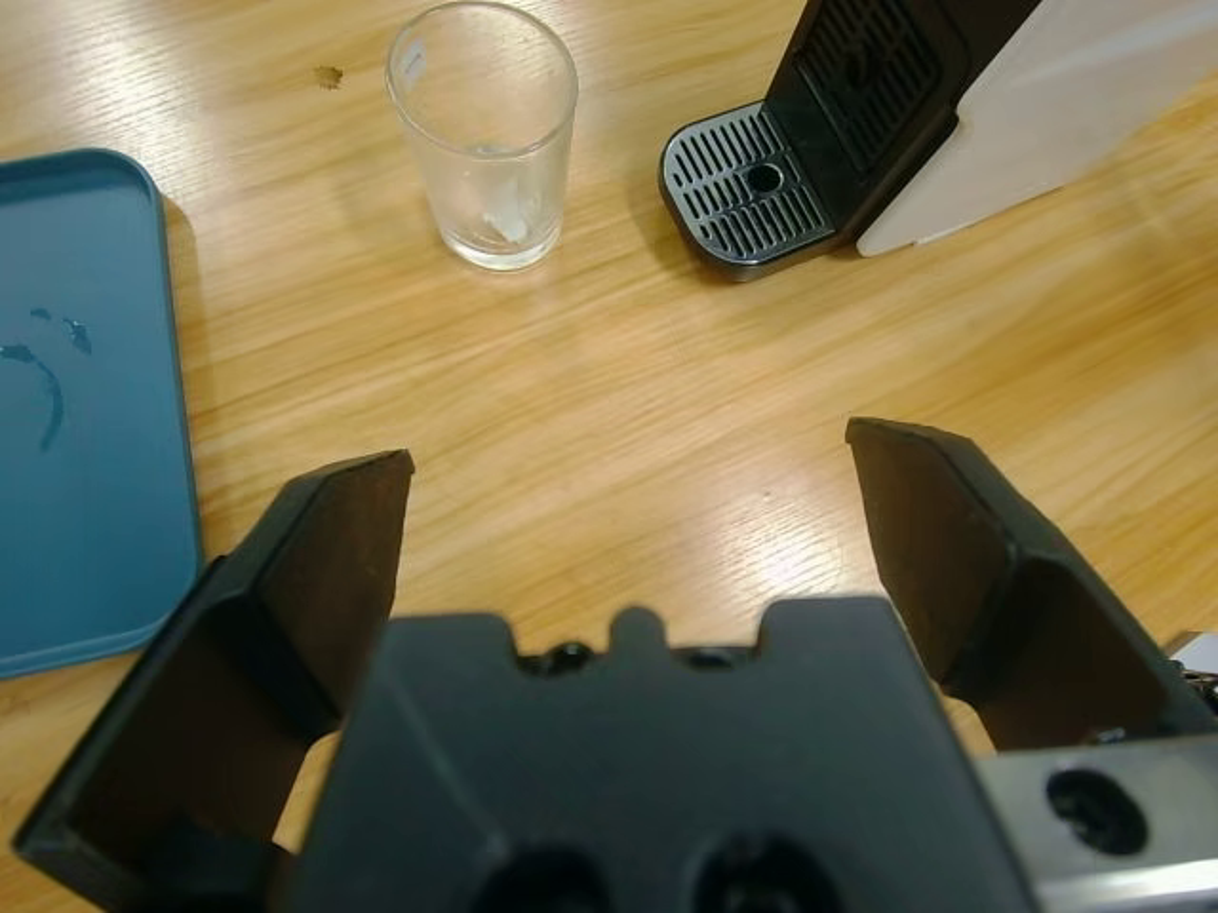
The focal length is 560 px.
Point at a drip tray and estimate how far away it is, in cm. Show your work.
Pixel: (737, 191)
Edge pixels: (700, 122), (777, 264)
Size in pixels = sqrt((777 - 700)**2 + (264 - 122)**2) = 162 px
Real size ~ 8.5 cm
Depth = focal length * real size / size in pixels = 560 * 8.5 / 162 = 29.4 cm
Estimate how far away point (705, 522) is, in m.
0.286
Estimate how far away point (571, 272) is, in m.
0.297
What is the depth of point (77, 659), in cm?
23.1
